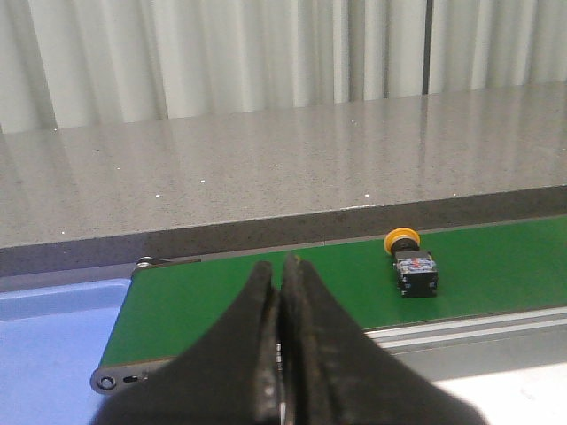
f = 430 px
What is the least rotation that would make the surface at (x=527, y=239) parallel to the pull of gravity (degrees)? 89
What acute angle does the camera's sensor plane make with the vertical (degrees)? 25
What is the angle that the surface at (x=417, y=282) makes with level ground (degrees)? 88
